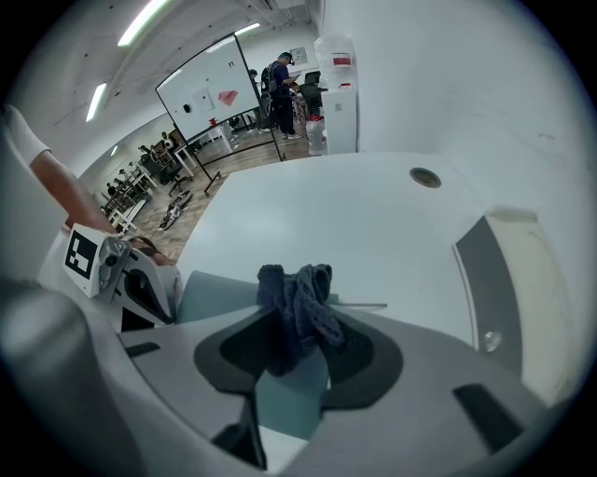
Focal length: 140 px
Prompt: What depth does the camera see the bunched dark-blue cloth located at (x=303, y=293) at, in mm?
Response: around 96 millimetres

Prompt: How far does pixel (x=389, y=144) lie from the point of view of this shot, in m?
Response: around 0.535 metres

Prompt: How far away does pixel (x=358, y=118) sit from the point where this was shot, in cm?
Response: around 94.4 centimetres

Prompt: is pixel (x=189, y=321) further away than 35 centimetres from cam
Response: no

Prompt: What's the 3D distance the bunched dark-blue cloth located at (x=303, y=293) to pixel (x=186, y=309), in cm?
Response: around 18.9 centimetres

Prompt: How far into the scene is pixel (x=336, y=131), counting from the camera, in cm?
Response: around 108.7 centimetres

